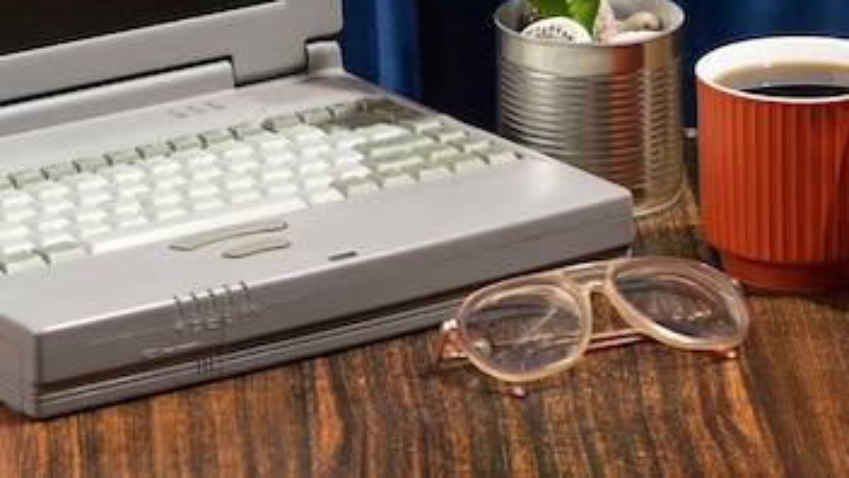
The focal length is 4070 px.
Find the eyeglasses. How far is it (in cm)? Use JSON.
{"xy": [565, 315], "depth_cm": 170.5}
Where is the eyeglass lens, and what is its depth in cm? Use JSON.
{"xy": [683, 302], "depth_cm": 172.4}
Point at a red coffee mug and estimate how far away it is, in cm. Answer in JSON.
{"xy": [806, 160], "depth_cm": 175.9}
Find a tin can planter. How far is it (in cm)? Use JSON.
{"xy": [599, 97], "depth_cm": 184.6}
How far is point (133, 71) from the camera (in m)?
1.835
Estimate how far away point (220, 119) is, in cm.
184.0
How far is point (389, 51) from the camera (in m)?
2.111
